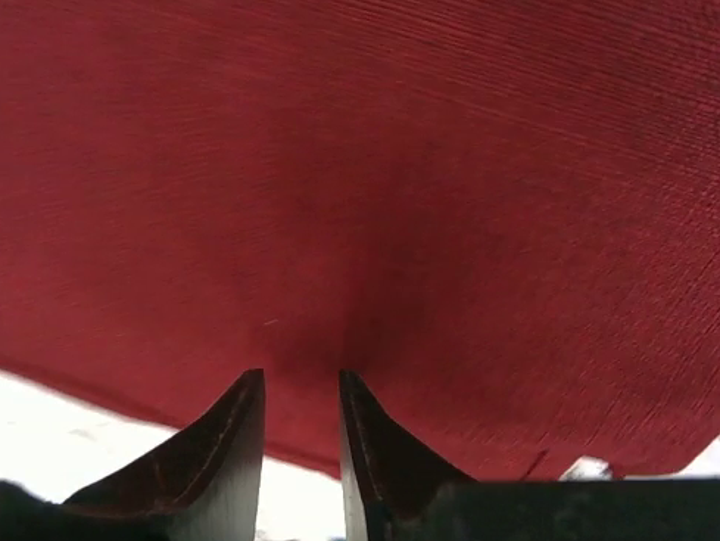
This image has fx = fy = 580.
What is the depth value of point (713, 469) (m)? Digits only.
0.160
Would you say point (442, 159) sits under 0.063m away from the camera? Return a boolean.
false
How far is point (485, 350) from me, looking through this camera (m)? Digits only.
0.145
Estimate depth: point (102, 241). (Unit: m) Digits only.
0.143
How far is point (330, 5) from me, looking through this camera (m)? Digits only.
0.099
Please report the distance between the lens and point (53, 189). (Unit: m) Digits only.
0.135
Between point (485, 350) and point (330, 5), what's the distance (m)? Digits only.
0.087
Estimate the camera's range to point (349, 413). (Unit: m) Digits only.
0.113
